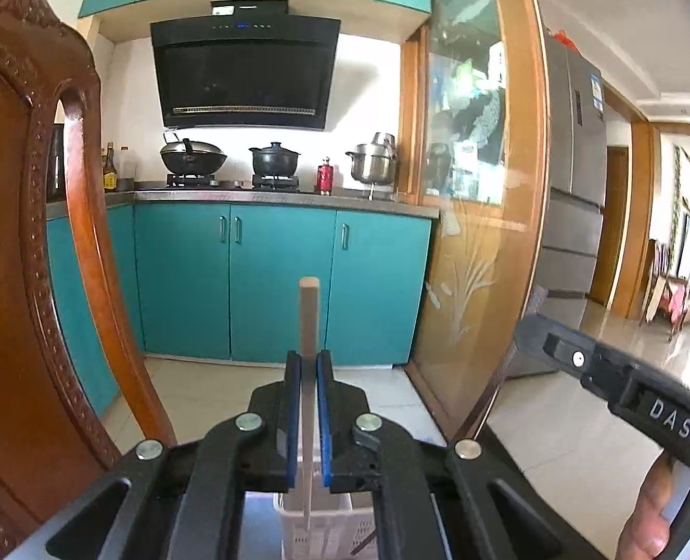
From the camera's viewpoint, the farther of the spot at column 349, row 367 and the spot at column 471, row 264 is the spot at column 349, row 367.
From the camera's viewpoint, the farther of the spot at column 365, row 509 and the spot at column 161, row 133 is the spot at column 161, row 133.
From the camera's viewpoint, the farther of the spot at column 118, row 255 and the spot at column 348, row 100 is the spot at column 348, row 100.
